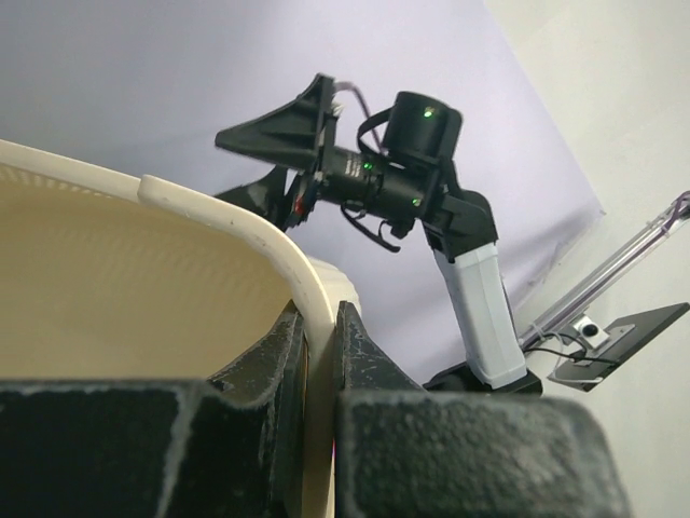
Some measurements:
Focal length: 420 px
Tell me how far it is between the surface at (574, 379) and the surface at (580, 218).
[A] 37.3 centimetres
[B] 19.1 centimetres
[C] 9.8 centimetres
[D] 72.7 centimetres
[A]
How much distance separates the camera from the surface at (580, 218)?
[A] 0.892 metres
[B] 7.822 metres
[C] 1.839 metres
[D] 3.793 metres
[A]
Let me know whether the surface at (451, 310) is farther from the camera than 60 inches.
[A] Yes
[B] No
[B]
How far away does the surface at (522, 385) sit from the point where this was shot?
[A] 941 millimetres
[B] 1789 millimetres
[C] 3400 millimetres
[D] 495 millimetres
[D]
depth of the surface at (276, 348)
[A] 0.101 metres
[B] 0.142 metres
[A]
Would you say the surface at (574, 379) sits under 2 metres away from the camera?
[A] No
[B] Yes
[B]
